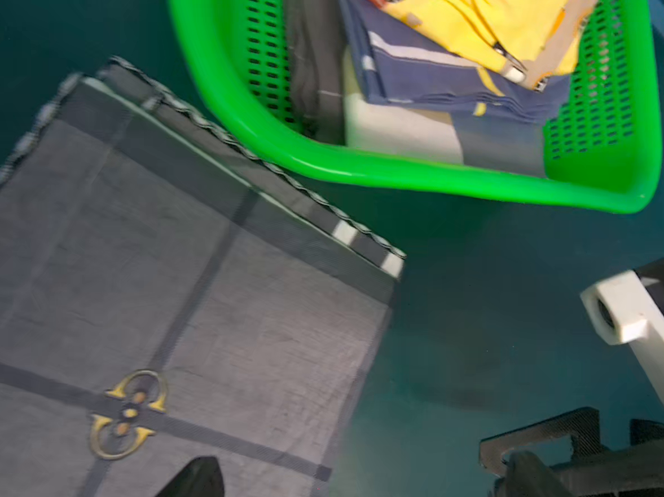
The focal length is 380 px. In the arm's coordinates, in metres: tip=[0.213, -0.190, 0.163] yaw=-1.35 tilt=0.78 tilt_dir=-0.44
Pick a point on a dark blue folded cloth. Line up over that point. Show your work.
Dark blue folded cloth: pixel (418, 70)
Spot straight below the gripper: (237, 345)
Offset right in the image ≈ 0.097 m
Offset up in the image ≈ 0.162 m
Image right, in the arm's axes = (cos(yaw), sin(yaw)) = (cos(-1.35), sin(-1.35)) = (0.219, -0.976)
Image up, in the arm's axes = (-sin(yaw), cos(yaw)) = (0.976, 0.219)
Move = offset right · image right + offset up · image up = 0.097 · (0.219, -0.976) + 0.162 · (0.976, 0.219) = (0.179, -0.059) m
Goal = tip + move = (0.213, -0.190) + (0.179, -0.059) = (0.392, -0.249) m
Distance to move = √(0.179² + (-0.059)²) = 0.188 m
Lined up already (within 0.02 m)? 0.188 ≥ 0.02, so no
